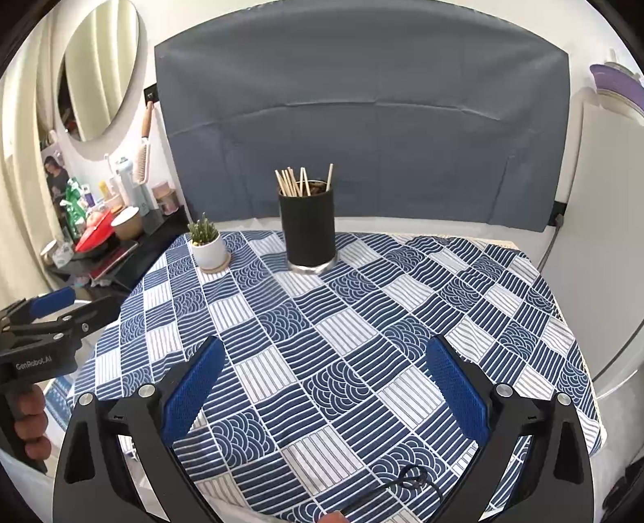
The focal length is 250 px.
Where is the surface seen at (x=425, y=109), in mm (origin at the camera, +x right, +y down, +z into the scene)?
(238, -353, 465)

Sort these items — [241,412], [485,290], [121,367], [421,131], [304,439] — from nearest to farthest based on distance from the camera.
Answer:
[304,439], [241,412], [121,367], [485,290], [421,131]

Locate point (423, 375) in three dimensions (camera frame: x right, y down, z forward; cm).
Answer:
(14.5, 16.2, 31.1)

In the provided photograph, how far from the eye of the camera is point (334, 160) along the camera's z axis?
58.0 centimetres

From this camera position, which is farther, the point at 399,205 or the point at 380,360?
the point at 399,205

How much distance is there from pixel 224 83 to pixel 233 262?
0.46 m

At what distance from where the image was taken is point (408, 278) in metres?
0.48

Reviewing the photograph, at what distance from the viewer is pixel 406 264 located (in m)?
0.51

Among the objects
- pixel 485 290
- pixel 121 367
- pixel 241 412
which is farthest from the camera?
pixel 485 290

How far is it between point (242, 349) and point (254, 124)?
51.5 cm

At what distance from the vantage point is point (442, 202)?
60.2cm

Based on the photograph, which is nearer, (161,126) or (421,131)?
(421,131)

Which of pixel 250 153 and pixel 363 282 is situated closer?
pixel 363 282

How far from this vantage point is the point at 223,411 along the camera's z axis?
27.9cm

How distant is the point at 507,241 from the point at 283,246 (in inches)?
24.25

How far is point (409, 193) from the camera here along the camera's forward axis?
604 mm

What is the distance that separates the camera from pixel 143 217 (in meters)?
0.69

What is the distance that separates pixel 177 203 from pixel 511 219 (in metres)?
1.03

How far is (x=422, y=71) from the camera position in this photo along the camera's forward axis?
1.340ft

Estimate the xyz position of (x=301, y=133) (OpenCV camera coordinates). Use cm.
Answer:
(-5.0, -30.9, 54.7)

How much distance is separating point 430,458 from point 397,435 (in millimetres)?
56

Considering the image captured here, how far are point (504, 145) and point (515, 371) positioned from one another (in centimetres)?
53.6

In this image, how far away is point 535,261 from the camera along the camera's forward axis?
2.109 feet
